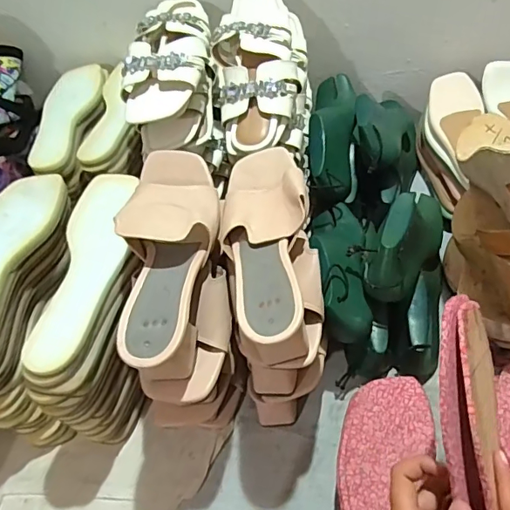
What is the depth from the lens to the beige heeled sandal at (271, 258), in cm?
49.5
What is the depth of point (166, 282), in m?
0.430
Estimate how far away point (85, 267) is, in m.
0.499
